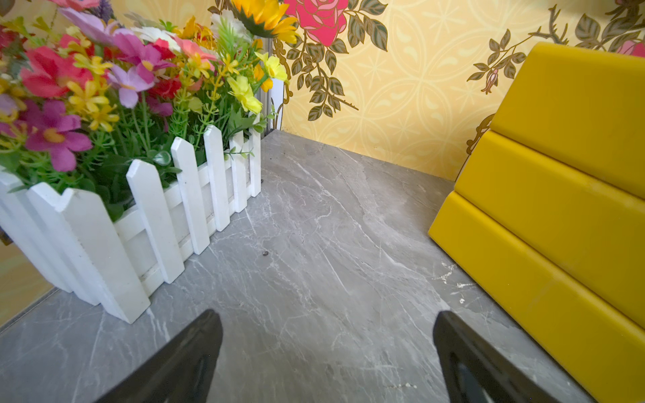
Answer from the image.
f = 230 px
distance gripper fingertips→the yellow drawer @ column 585, row 333? In millimetres, please. Reply in plain English. Straight-line range from the fingertips to the yellow drawer @ column 585, row 333: 247 mm.
